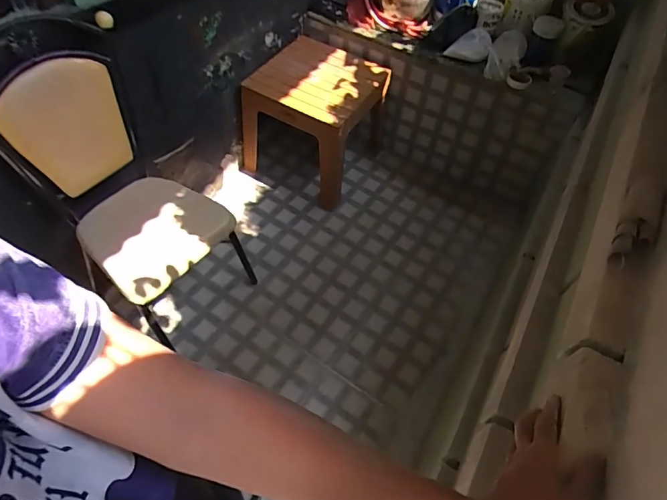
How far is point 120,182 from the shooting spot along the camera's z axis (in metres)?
1.28

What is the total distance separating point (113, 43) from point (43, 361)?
1.05m

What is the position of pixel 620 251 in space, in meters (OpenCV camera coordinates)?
(0.343, 0.002, 0.524)

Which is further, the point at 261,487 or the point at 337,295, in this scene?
the point at 337,295

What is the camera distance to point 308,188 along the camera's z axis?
1955 millimetres

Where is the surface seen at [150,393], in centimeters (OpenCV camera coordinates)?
(-12.6, 9.9, 30.7)

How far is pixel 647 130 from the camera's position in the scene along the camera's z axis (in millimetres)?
680

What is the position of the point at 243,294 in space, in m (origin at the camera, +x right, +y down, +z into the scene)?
(-0.333, 0.165, 1.649)

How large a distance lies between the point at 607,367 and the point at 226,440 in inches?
14.91

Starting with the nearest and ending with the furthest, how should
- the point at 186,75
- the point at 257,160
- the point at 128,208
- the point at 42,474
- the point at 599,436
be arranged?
the point at 42,474 < the point at 599,436 < the point at 128,208 < the point at 186,75 < the point at 257,160

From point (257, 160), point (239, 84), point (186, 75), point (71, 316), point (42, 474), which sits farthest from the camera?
point (257, 160)

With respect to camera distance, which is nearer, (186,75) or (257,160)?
(186,75)

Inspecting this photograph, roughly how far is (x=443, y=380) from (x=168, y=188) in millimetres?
1083

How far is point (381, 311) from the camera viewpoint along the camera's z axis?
5.539ft

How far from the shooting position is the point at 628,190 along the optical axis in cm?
58.6

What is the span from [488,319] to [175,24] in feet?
4.55

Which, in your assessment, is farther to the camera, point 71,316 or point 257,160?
point 257,160

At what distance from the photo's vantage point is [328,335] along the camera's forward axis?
158.3cm

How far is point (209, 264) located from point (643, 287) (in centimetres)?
143.0

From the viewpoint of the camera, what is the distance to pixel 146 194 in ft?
4.11

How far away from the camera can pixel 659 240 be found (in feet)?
1.67

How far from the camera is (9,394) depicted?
265mm

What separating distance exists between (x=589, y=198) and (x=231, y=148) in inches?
50.54
